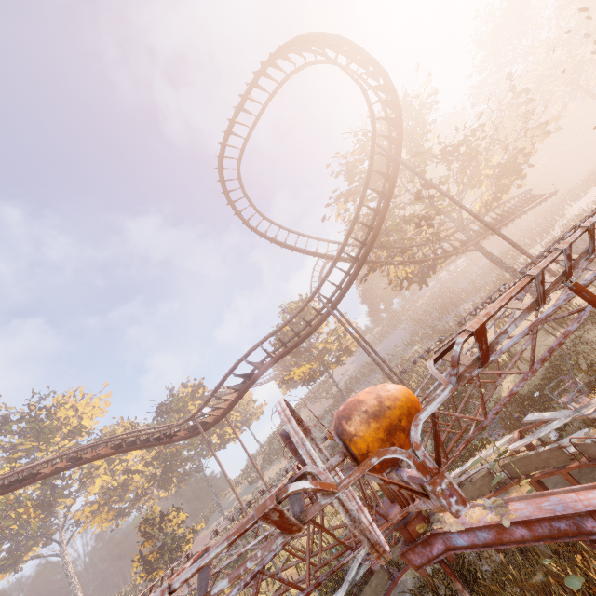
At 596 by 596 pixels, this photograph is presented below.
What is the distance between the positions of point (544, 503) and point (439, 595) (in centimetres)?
430

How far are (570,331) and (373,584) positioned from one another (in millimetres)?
7612

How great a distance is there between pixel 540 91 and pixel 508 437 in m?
46.0

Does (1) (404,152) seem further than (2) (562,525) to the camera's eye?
Yes

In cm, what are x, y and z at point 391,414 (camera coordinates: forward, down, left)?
(173, 68, -54)

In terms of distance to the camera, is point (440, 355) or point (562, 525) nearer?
point (440, 355)

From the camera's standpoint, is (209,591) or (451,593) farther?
(451,593)

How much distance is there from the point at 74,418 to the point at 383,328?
63.9m

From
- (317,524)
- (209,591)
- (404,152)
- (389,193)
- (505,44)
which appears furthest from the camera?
(505,44)

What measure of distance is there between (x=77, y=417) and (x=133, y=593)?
86.5 ft

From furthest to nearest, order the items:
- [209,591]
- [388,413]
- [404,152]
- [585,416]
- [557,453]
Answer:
[404,152]
[585,416]
[557,453]
[388,413]
[209,591]

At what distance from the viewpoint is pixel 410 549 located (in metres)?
4.68

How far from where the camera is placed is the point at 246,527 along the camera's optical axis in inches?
39.4

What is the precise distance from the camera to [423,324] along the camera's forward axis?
43469mm

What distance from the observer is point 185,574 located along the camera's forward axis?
1.03 metres

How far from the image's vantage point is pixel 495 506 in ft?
15.0

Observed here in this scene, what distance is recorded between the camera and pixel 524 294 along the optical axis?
6.25 meters

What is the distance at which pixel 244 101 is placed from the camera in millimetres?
20172

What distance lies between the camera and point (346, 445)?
1746 millimetres

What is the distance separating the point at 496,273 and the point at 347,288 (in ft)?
103

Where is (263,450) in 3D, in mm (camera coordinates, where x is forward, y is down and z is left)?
(58750, 30018, 6885)

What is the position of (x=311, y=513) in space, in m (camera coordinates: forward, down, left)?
(1.05, 0.76, -0.05)

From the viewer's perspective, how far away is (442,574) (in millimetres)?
7297
